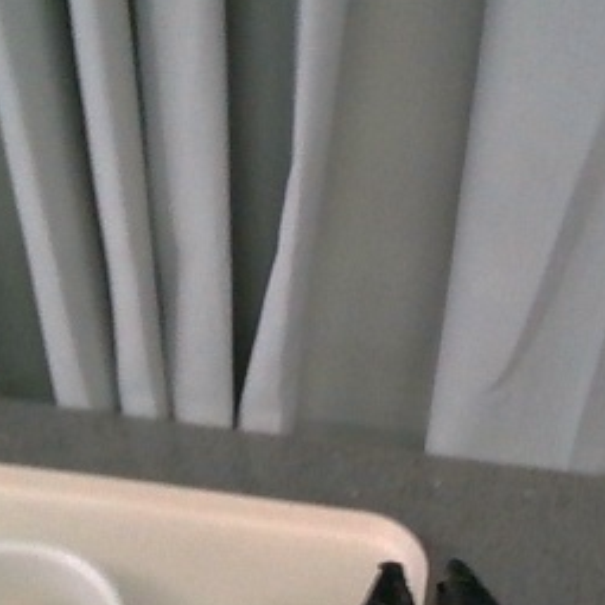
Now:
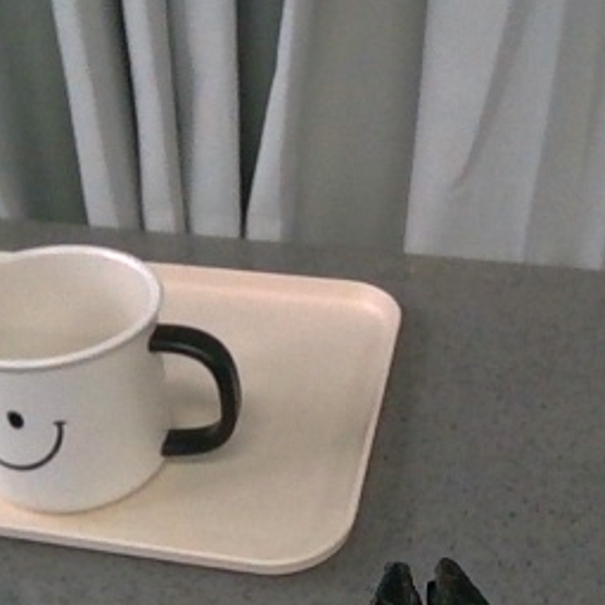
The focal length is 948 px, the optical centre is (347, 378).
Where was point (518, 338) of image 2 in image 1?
[568, 583]
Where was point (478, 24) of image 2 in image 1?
[527, 222]
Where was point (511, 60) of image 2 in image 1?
[566, 262]
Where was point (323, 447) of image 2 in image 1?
out of view
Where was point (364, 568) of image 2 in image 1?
out of view
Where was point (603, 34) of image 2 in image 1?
out of view
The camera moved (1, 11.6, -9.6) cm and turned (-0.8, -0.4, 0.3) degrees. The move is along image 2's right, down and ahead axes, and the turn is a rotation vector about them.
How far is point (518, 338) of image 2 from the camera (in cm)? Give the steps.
Same point in image 1: (568, 583)
Lens distortion: small
With the camera's turn undone = (568, 583) rotated by (0.8, 0.4, -0.3) degrees = (575, 568)
Parallax in y = 568 - 338 = 230 px
Pixels from centre = 568 - 378 = 190 px
Depth = (focal length * move down - pixels from centre * move ahead) / parallax = (948 * 11.6 - 190 * (-9.6)) / 230 = (10996.8 - (-1824)) / 230 = 12820.8 / 230 = 55.7 cm
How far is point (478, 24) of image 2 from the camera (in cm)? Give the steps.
Same point in image 1: (527, 222)
Lens distortion: small
With the camera's turn undone = (527, 222) rotated by (0.8, 0.4, -0.3) degrees = (533, 207)
Parallax in y = 207 - 24 = 183 px
Pixels from centre = 207 - 378 = -171 px
Depth = (focal length * move down - pixels from centre * move ahead) / parallax = (948 * 11.6 - (-171) * (-9.6)) / 183 = (10996.8 - 1641.6) / 183 = 9355.2 / 183 = 51.1 cm
